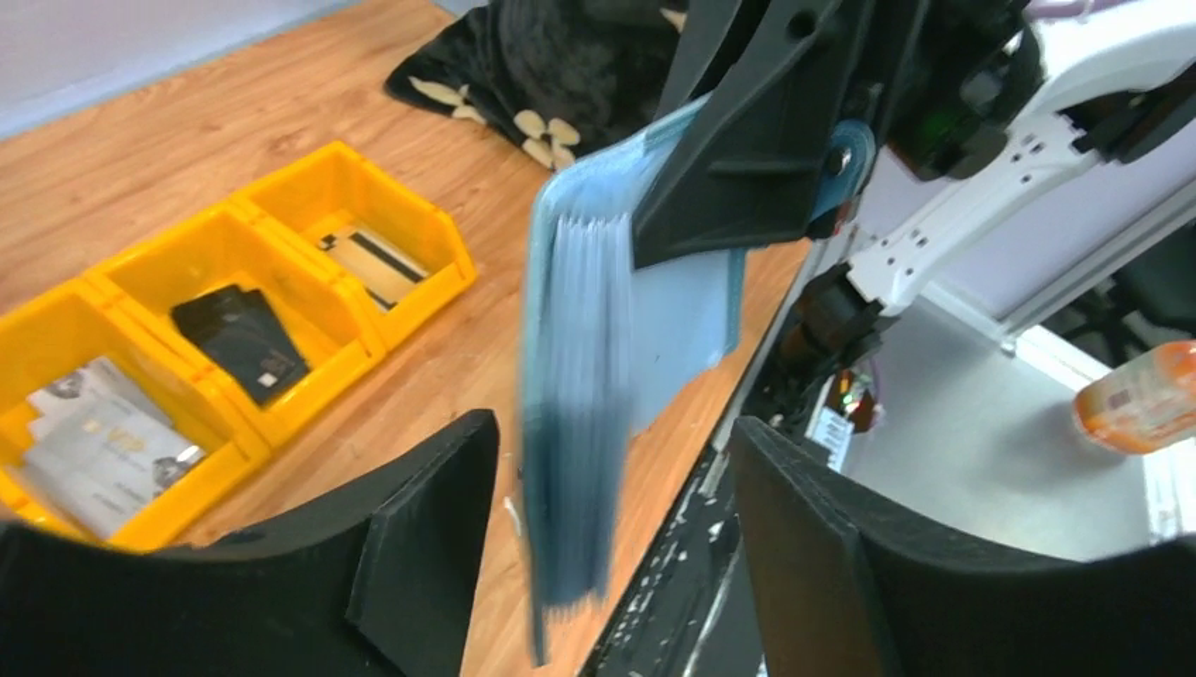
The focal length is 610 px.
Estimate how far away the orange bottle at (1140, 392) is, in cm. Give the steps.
Actual size ≈ 11.1 cm
Edges: (1127, 362), (1164, 448)
Size in pixels = √((1164 - 1127)² + (448 - 362)²) = 94 px
Distance from the camera = focal length × actual size / size in pixels = 610 × 11.1 / 94 = 72.0 cm
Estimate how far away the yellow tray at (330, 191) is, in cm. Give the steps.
Actual size ≈ 18.6 cm
Edges: (293, 163), (444, 306)
Size in pixels = √((444 - 293)² + (306 - 163)²) = 208 px
Distance from the camera = focal length × actual size / size in pixels = 610 × 18.6 / 208 = 54.5 cm
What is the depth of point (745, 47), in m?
0.18
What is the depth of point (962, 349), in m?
0.80
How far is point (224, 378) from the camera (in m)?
0.42
